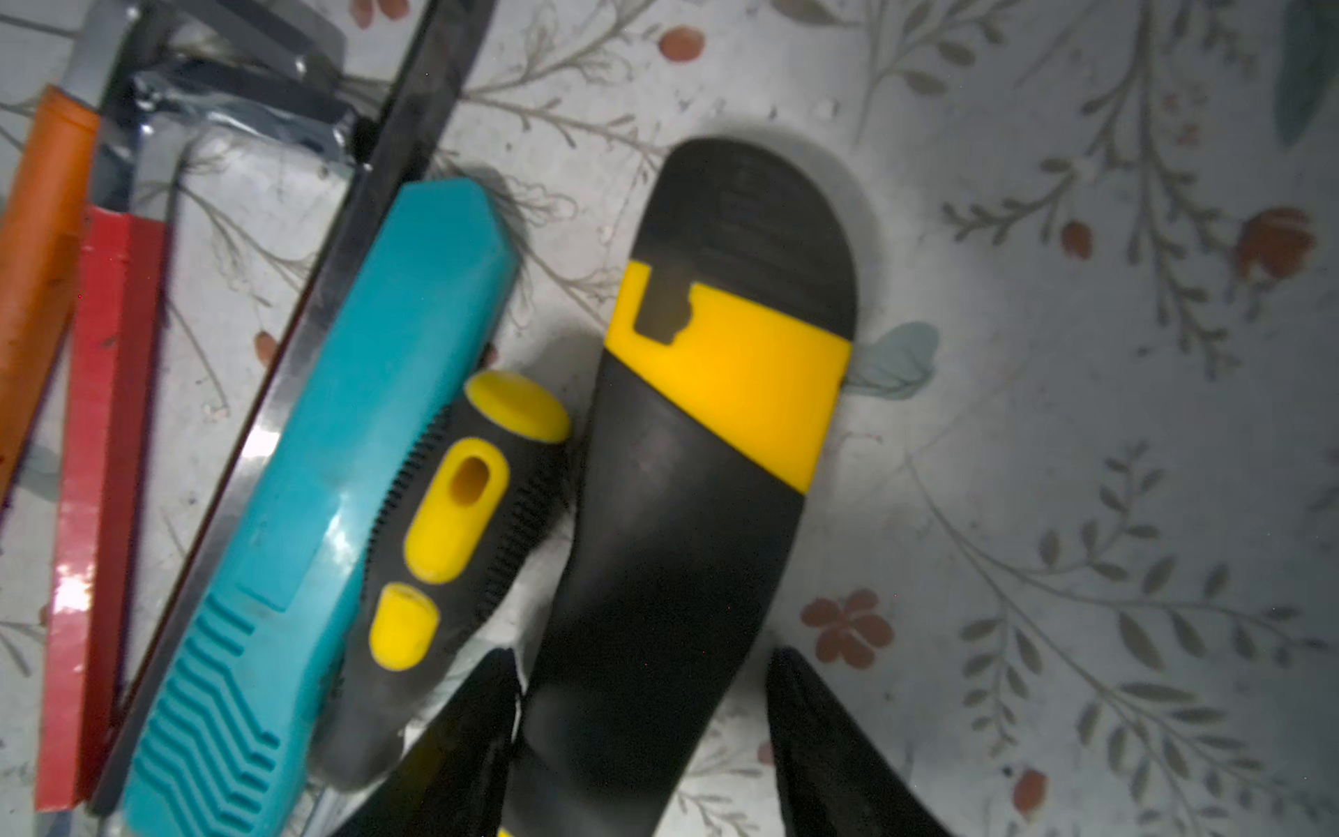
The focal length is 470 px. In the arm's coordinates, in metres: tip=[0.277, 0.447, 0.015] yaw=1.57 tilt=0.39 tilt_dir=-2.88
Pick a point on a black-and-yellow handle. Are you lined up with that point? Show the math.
Black-and-yellow handle: at (467, 510)
Where the gripper would land: (640, 676)
Gap right in the picture ≈ -0.024 m
Gap up in the picture ≈ 0.038 m
Picture right, in the arm's axes = (cos(yaw), sin(yaw)) = (cos(1.57), sin(1.57)) = (0.001, 1.000)
Picture up, in the arm's axes = (-sin(yaw), cos(yaw)) = (-1.000, 0.001)
Move = gap right × picture right + gap up × picture up = -0.024 × (0.001, 1.000) + 0.038 × (-1.000, 0.001) = (-0.038, -0.024) m
Goal = tip + move = (0.277, 0.447) + (-0.038, -0.024) = (0.239, 0.423) m
Distance to move = √((-0.038)² + (-0.024)²) = 0.045 m
Lined up (within 0.02 m)? 0.045 ≥ 0.02, so no
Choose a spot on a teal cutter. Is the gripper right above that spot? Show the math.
Teal cutter: at (216, 780)
Where the gripper would land: (640, 676)
Gap right in the picture ≈ -0.087 m
Gap up in the picture ≈ -0.021 m
Picture right, in the arm's axes = (cos(yaw), sin(yaw)) = (cos(1.57), sin(1.57)) = (0.001, 1.000)
Picture up, in the arm's axes = (-sin(yaw), cos(yaw)) = (-1.000, 0.001)
Move = gap right × picture right + gap up × picture up = -0.087 × (0.001, 1.000) + (-0.021) × (-1.000, 0.001) = (0.021, -0.087) m
Goal = tip + move = (0.277, 0.447) + (0.021, -0.087) = (0.298, 0.360) m
Distance to move = √(0.021² + (-0.087)²) = 0.089 m
Lined up (within 0.02 m)? 0.089 ≥ 0.02, so no
